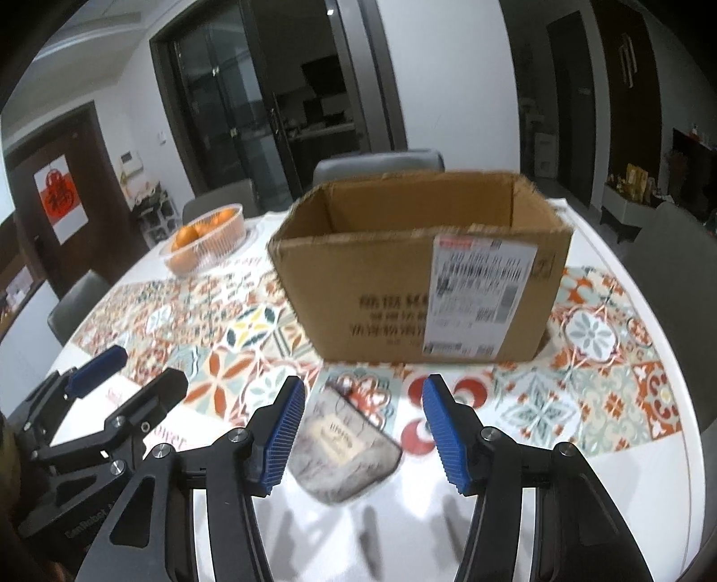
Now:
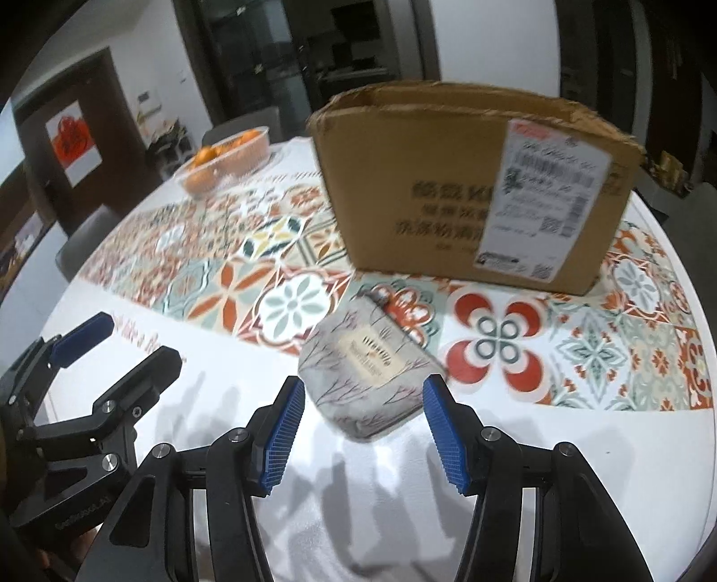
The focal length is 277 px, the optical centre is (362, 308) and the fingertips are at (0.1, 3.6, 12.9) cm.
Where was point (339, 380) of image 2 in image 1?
[312, 460]
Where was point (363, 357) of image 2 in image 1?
[331, 440]
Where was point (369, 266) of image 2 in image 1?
[334, 357]
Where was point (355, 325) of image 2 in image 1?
[323, 415]
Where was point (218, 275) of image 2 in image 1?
[207, 363]
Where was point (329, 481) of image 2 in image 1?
[309, 538]
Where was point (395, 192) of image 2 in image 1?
[345, 304]
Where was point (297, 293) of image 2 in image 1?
[275, 384]
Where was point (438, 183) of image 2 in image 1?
[380, 296]
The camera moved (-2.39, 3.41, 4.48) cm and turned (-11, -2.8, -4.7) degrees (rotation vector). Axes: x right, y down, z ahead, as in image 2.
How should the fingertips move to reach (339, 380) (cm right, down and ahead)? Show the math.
Match in image 1: (312, 460)
Lens distortion: too large to triangulate
Estimated depth ≈ 17.3 cm
Right of the camera = (x − centre x) × depth ÷ focal length = (339 − 362) × 17.3 ÷ 277 = -1.4 cm
Down from the camera = (y − centre y) × depth ÷ focal length = (380 − 308) × 17.3 ÷ 277 = 4.5 cm
Offset = (right, down, depth) − fingertips = (-1.4, 4.5, 17.3) − (0.1, 3.6, 12.9) = (-1.5, 0.9, 4.4) cm
If I closed now, would that point be between the fingertips? no
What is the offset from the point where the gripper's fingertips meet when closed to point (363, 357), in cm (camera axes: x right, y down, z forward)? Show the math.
Match in image 1: (331, 440)
Lens distortion: too large to triangulate
Estimated depth ≈ 18.4 cm
Right of the camera = (x − centre x) × depth ÷ focal length = (363 − 362) × 18.4 ÷ 277 = 0.1 cm
Down from the camera = (y − centre y) × depth ÷ focal length = (357 − 308) × 18.4 ÷ 277 = 3.3 cm
Offset = (right, down, depth) − fingertips = (0.1, 3.3, 18.4) − (0.1, 3.6, 12.9) = (0.0, -0.3, 5.5) cm
If I closed now, would that point be between the fingertips? no
